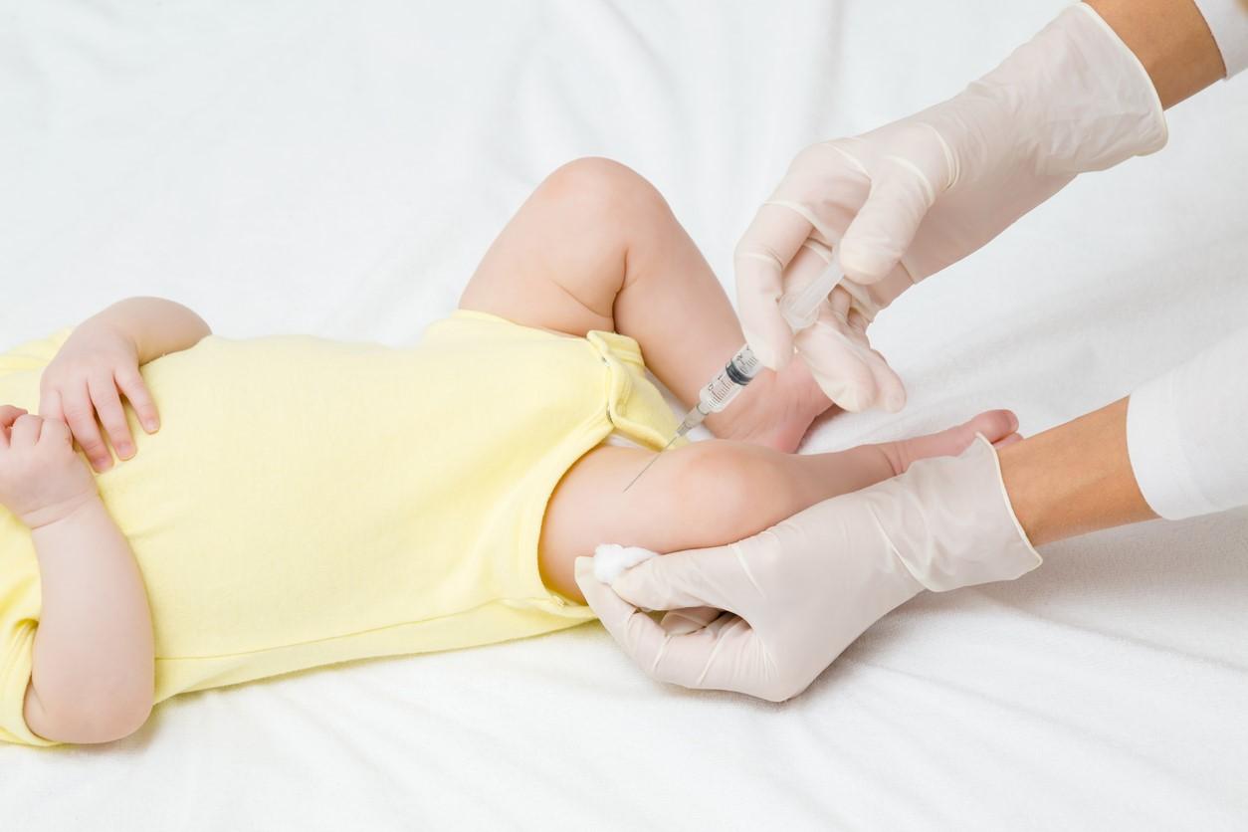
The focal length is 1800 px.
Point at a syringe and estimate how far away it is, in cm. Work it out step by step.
Pixel: (744, 358)
Endpoints: (624, 488), (839, 269)
Size in the image = sqrt((839 - 624)^2 + (488 - 269)^2) = 307 px
Actual size: about 13.1 cm
Distance from the camera = focal length * actual size / size in the image = 1800 * 13.1 / 307 = 76.8 cm
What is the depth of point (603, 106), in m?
1.060
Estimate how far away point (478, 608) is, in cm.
79.6
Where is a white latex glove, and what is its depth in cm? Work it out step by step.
Pixel: (815, 579)
Endpoints: (624, 646), (1010, 508)
Size in the image = sqrt((1010 - 624)^2 + (646 - 508)^2) = 410 px
Actual size: about 17.1 cm
Distance from the camera = focal length * actual size / size in the image = 1800 * 17.1 / 410 = 75.1 cm
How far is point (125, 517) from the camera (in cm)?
77.8
